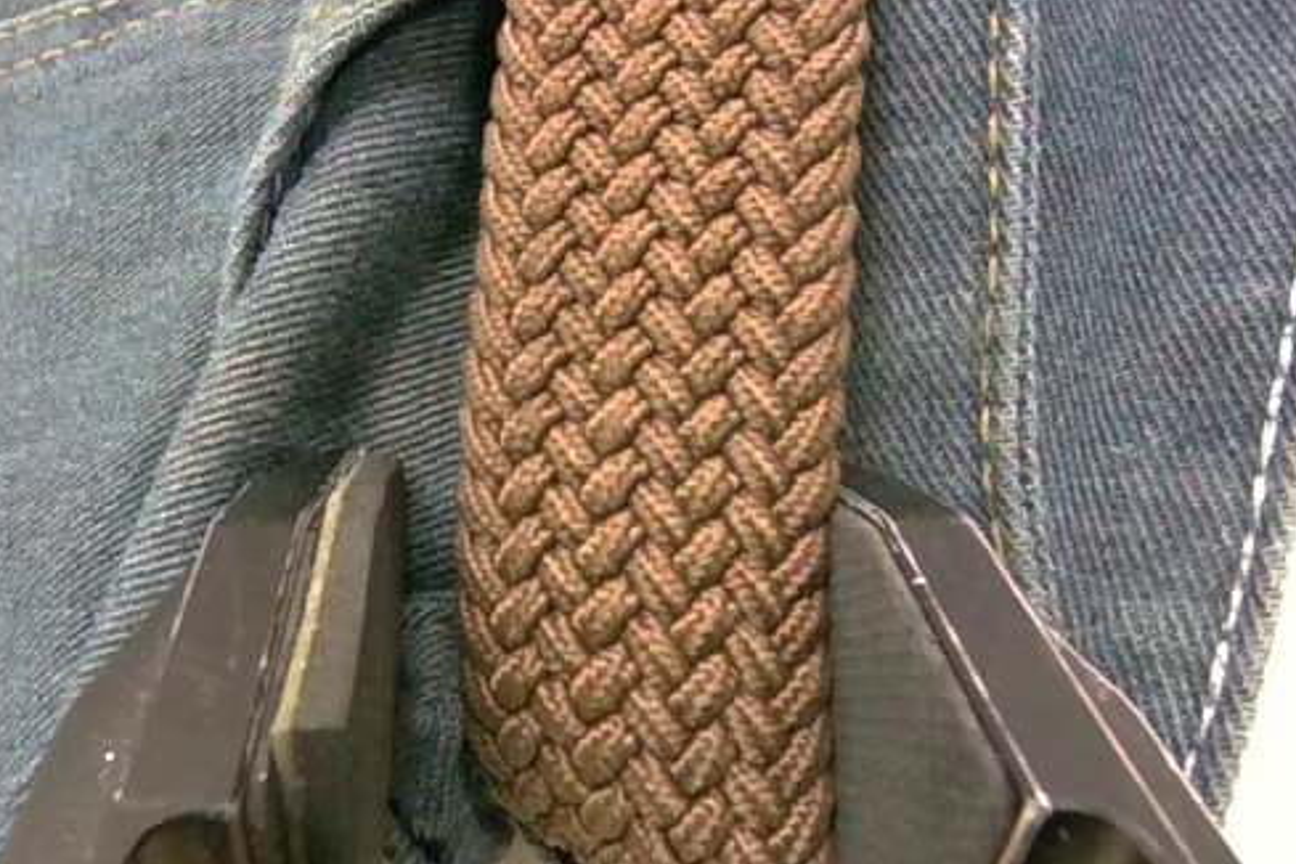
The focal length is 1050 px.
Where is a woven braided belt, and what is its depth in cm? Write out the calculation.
Pixel: (661, 335)
Endpoints: (467, 393), (841, 399)
Span in pixels = sqrt((841 - 467)**2 + (399 - 393)**2) = 374 px
True span ~ 3.1 cm
Depth = focal length * true span / span in pixels = 1050 * 3.1 / 374 = 8.7 cm
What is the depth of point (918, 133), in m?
0.088
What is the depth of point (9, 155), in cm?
12.8
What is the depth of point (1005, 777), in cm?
6.1
